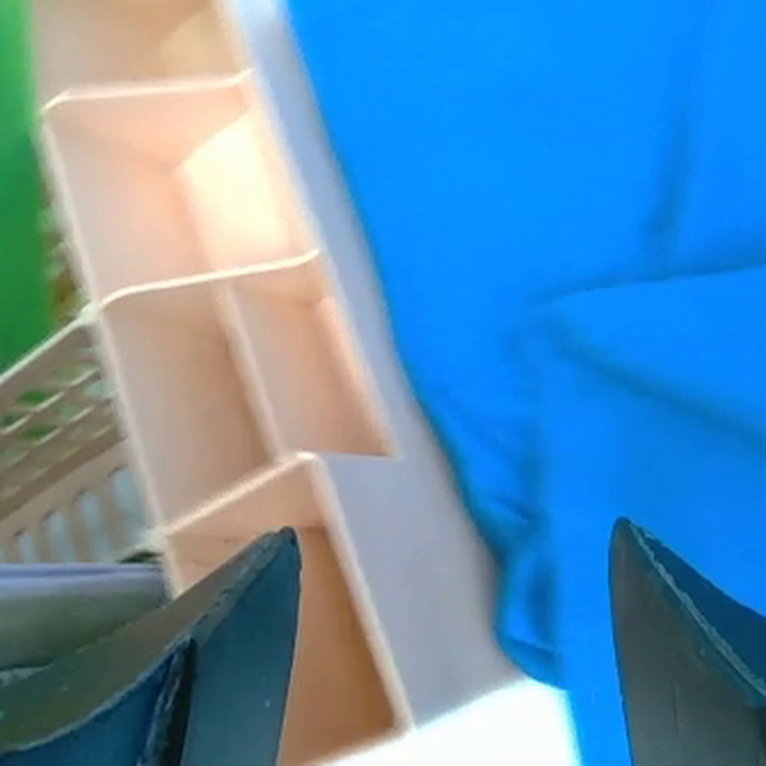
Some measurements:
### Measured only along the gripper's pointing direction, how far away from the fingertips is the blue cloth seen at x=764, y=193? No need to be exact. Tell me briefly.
Around 159 millimetres to go.

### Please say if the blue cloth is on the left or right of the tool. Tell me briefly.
Right, that's it.

